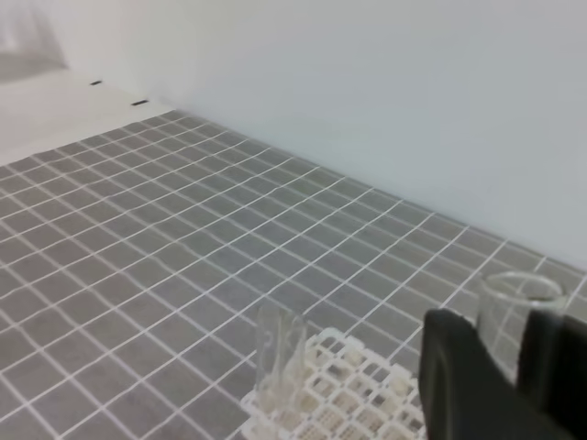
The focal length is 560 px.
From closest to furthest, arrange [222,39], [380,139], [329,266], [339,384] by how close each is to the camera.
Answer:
1. [339,384]
2. [329,266]
3. [380,139]
4. [222,39]

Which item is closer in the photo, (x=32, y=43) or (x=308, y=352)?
(x=308, y=352)

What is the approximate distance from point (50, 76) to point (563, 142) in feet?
3.230

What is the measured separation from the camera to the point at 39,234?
66.5 centimetres

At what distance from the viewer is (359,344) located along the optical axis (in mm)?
437

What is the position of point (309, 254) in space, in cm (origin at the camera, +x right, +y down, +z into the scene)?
(3.0, 2.2, 65.2)

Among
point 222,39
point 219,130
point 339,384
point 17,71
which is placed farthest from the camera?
point 17,71

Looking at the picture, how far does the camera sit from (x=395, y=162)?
29.78 inches

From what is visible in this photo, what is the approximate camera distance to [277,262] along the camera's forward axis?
2.083ft

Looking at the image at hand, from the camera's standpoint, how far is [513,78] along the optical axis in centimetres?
60.4

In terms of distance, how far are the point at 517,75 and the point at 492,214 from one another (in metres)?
0.173

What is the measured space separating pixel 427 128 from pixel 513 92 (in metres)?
0.116

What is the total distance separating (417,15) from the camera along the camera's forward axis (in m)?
0.647

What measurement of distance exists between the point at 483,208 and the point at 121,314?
1.470ft

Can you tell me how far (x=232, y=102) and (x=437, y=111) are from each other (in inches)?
14.49

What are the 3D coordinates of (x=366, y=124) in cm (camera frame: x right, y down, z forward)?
(11.3, -15.2, 76.1)

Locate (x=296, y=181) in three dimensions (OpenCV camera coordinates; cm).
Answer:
(1.9, -7.7, 80.2)

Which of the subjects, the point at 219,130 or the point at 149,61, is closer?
the point at 219,130

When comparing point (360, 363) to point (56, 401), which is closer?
point (360, 363)

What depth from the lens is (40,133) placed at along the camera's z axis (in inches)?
36.01

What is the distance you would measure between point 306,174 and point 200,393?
1.407ft

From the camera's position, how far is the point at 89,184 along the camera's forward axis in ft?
2.530

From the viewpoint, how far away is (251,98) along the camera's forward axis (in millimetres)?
887
